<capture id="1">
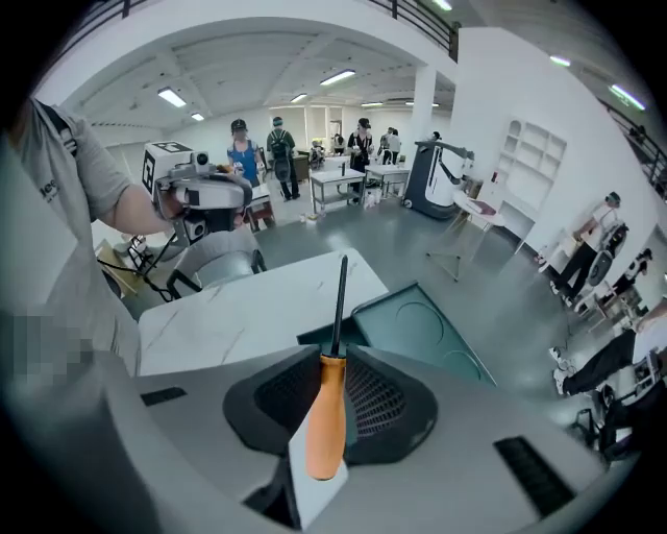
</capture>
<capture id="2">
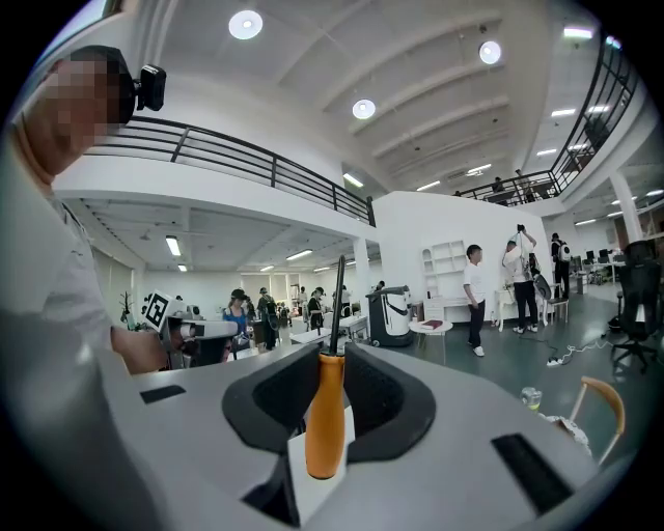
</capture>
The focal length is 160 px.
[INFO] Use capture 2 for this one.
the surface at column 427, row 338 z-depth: 2.552 metres
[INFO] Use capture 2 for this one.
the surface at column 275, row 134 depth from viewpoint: 2.505 metres
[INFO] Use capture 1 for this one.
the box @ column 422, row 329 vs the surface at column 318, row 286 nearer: The box @ column 422, row 329
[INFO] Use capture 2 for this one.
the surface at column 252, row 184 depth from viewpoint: 1.823 metres
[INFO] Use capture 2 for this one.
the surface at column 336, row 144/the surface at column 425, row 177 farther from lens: The surface at column 425, row 177
